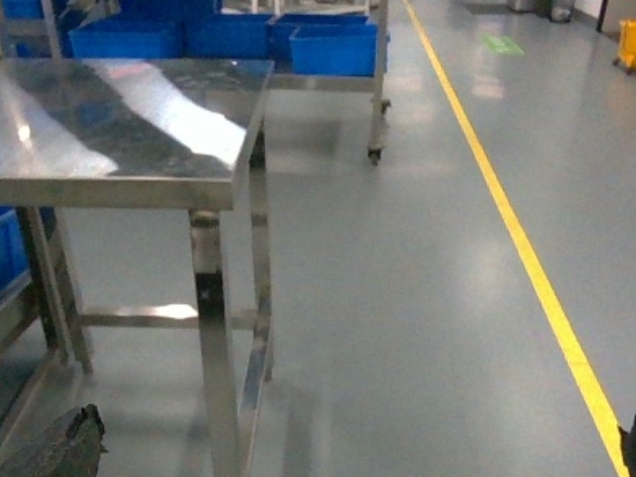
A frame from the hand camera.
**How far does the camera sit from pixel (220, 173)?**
Looks like 774mm.

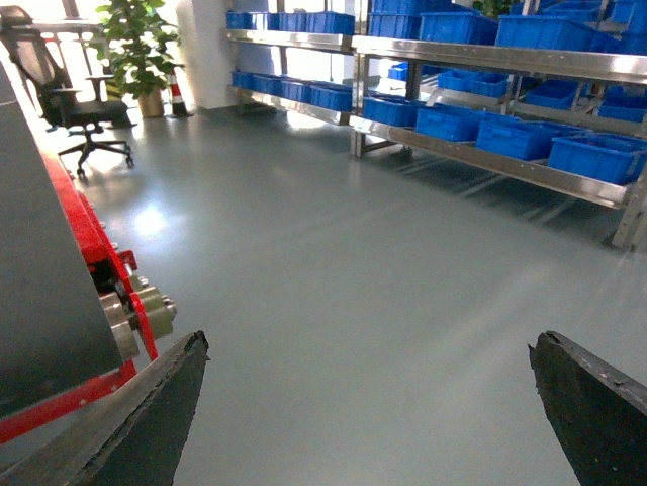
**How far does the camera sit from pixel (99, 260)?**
Looks like 559mm.

